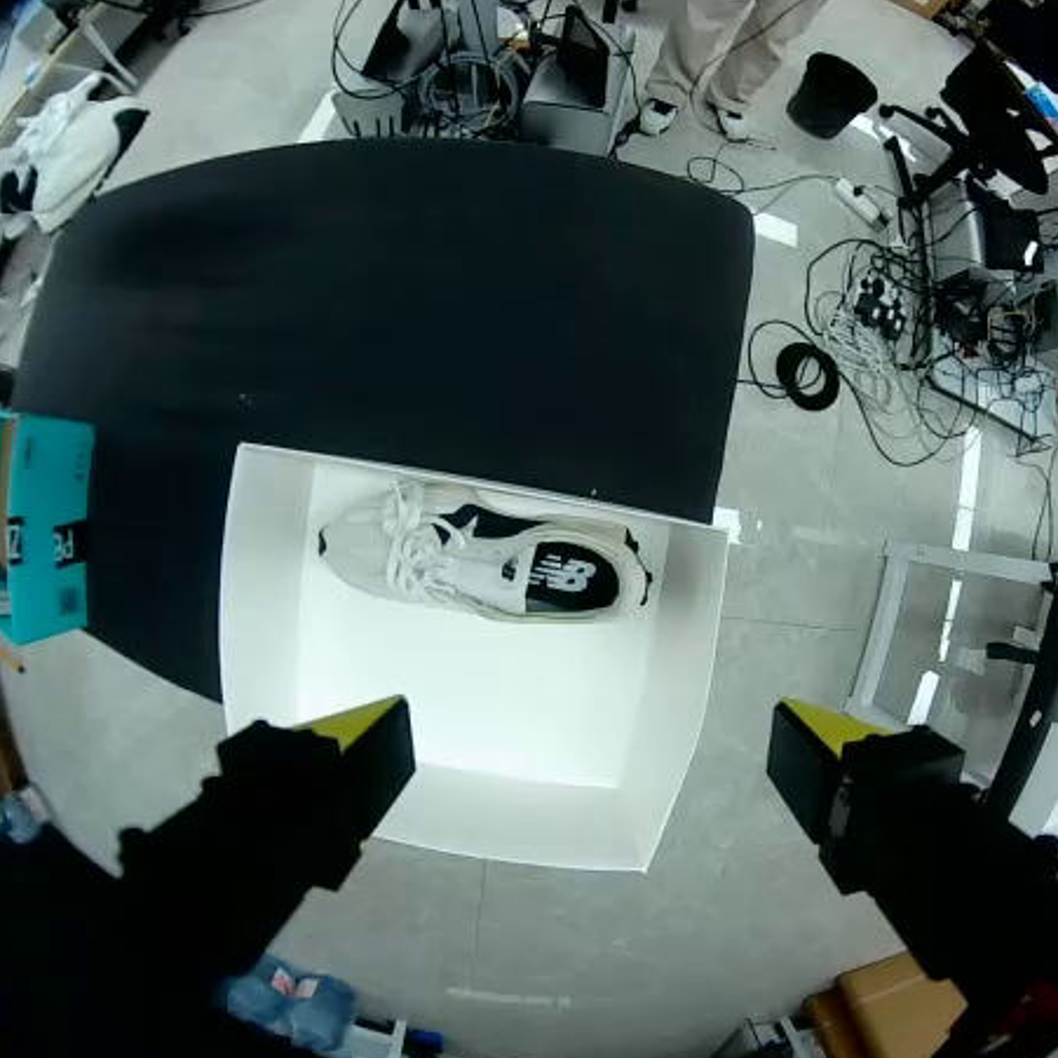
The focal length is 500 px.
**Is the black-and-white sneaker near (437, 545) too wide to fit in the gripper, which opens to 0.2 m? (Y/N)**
N

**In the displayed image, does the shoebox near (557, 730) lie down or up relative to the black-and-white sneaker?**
down

